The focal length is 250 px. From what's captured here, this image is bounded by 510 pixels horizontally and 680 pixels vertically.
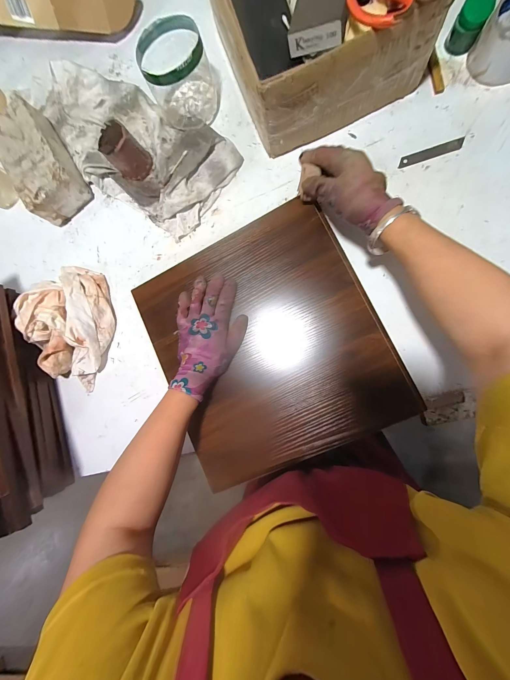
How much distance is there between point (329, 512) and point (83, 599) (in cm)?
21.8

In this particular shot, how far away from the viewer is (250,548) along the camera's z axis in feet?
0.763

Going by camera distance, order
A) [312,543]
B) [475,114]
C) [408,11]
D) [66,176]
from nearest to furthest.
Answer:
[312,543]
[408,11]
[475,114]
[66,176]

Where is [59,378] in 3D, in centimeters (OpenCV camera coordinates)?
(-39.1, 7.8, 50.5)

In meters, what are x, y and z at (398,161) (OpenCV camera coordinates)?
(0.229, -0.286, 0.404)

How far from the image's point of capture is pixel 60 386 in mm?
510

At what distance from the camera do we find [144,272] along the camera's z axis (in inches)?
18.95

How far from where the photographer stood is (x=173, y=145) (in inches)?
17.31

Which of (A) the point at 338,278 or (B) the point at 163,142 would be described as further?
(B) the point at 163,142

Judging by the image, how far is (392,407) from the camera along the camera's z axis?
364mm

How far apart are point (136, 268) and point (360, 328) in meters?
0.416

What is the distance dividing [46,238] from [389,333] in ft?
2.234

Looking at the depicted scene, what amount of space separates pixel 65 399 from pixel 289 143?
24.85 inches

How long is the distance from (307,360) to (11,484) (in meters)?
0.466

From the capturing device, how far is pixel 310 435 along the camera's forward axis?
381mm

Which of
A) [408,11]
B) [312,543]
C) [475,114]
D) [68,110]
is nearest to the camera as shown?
[312,543]

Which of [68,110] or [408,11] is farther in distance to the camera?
[68,110]

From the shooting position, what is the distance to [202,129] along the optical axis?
17.57 inches

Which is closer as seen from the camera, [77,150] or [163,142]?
[163,142]

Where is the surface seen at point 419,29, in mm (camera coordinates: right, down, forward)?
(202, -381, 309)

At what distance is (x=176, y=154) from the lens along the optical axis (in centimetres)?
44.2

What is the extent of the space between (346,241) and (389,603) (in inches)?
16.44

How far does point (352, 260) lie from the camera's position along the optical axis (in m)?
0.402
